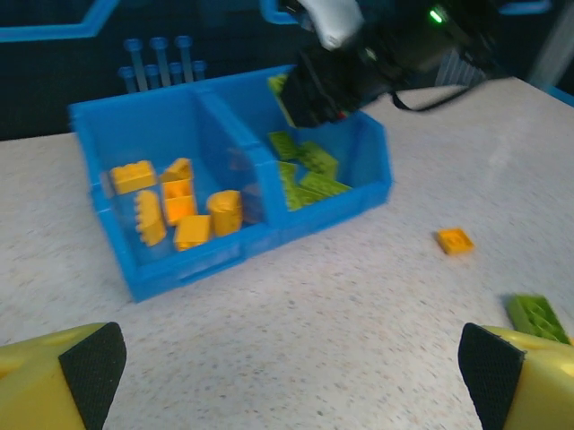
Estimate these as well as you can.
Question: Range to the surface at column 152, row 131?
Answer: 46.0 centimetres.

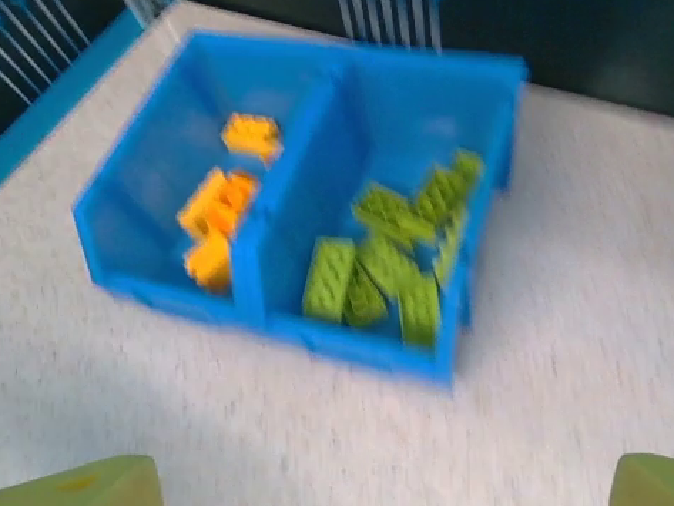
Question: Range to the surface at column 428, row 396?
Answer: 41.8 centimetres.

